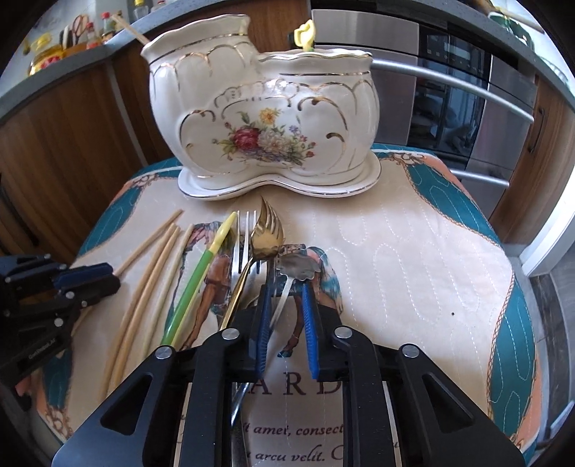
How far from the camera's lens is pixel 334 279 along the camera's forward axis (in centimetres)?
13.2

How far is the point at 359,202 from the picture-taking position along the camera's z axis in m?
0.17

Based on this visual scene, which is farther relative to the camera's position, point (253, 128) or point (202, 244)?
point (202, 244)

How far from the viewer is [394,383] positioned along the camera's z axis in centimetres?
5.8

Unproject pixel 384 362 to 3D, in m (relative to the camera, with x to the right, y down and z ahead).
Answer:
(0.035, 0.045, 0.065)

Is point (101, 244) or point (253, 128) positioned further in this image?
point (101, 244)

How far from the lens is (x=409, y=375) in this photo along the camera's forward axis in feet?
0.17

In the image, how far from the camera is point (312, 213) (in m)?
0.17

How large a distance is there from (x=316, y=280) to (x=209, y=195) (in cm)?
10.6

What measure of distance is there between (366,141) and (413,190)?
7.8 centimetres

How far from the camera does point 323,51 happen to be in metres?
0.13

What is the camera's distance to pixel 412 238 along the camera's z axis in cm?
14.4

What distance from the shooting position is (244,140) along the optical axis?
0.14 meters

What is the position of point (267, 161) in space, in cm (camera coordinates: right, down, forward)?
(-1.5, -5.7, 15.8)

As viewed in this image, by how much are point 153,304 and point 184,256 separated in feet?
0.15

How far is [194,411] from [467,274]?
0.560 ft

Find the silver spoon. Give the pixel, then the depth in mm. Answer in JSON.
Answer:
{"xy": [288, 287], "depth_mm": 125}

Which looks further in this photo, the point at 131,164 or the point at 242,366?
the point at 131,164
